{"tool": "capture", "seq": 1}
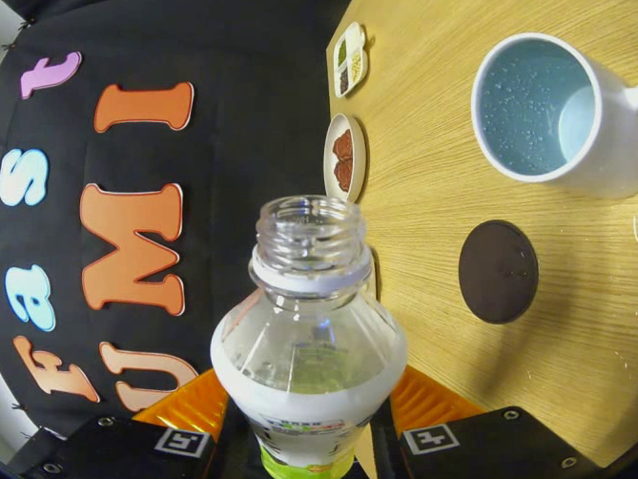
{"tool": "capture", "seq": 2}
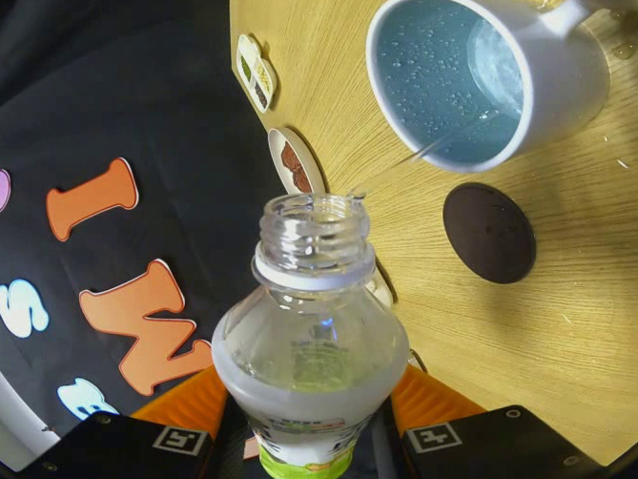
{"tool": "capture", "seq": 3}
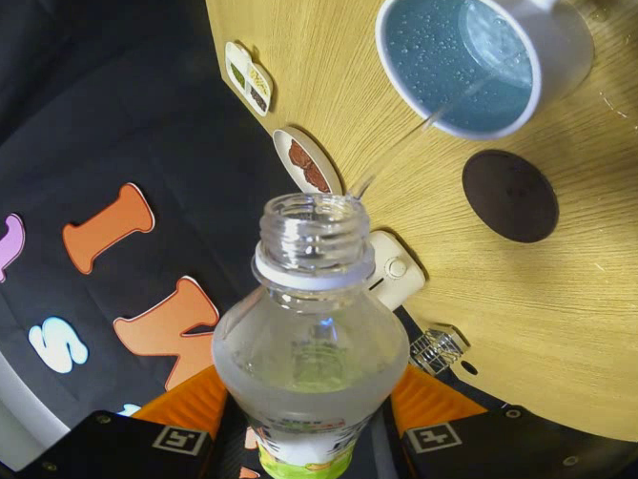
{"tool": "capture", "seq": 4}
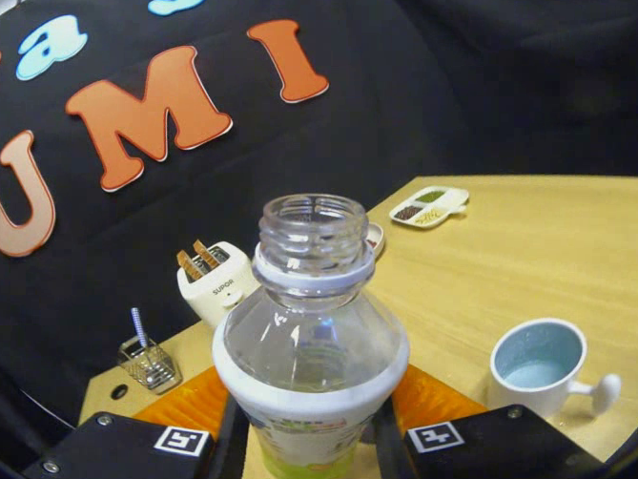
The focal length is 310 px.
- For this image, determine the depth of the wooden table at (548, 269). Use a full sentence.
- Measured from the camera, the wooden table at (548, 269) is 32.6cm away.
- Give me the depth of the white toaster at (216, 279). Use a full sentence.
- The distance between the lens and the white toaster at (216, 279) is 37.7cm.
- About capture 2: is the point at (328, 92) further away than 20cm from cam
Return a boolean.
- true
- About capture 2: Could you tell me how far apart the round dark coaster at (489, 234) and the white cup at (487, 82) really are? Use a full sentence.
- Measured in 3D, the distance from the round dark coaster at (489, 234) to the white cup at (487, 82) is 13.2cm.
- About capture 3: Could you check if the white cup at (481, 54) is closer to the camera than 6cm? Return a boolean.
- false
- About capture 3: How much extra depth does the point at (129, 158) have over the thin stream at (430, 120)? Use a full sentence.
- Relative to the camera, the point at (129, 158) is deeper than the thin stream at (430, 120) by 53.2cm.
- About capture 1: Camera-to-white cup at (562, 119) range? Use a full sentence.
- The white cup at (562, 119) is at a depth of 14.2cm.
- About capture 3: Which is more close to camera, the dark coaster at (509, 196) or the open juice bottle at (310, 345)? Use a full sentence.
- For the dark coaster at (509, 196) versus the open juice bottle at (310, 345), closer to the camera is the open juice bottle.
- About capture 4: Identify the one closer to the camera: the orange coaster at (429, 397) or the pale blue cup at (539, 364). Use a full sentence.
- Between the orange coaster at (429, 397) and the pale blue cup at (539, 364), the lens is nearest to the orange coaster.
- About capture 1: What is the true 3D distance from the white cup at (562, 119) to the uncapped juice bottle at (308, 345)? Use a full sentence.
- As the crow flies, the white cup at (562, 119) to the uncapped juice bottle at (308, 345) is 21.0cm.
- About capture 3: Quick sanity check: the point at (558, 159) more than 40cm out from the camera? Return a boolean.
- false
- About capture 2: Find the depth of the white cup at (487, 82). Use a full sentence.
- Relative to the camera, the white cup at (487, 82) sits at a depth of 13.8cm.
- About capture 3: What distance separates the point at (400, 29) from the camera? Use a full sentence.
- Judging by eye, the point at (400, 29) is 11.5cm from the camera.
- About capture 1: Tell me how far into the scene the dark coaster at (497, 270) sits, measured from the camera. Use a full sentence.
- The camera sees the dark coaster at (497, 270) at a depth of 23.0cm.
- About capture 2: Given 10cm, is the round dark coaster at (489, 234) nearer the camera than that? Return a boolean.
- false
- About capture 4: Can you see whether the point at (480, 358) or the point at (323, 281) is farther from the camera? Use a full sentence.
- From the camera's viewpoint, the farther of the point at (480, 358) and the point at (323, 281) is the point at (480, 358).
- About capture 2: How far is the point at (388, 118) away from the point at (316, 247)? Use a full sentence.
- The real-world distance between the point at (388, 118) and the point at (316, 247) is approximately 9.2cm.
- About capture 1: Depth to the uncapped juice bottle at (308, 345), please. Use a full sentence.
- From the lens, the uncapped juice bottle at (308, 345) is about 8.5cm away.
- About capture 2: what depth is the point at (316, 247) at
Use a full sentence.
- The camera's distance to the point at (316, 247) comes out to 8.0cm.
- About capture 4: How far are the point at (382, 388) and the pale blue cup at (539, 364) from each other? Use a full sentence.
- The distance separating the point at (382, 388) and the pale blue cup at (539, 364) is roughly 22.9cm.
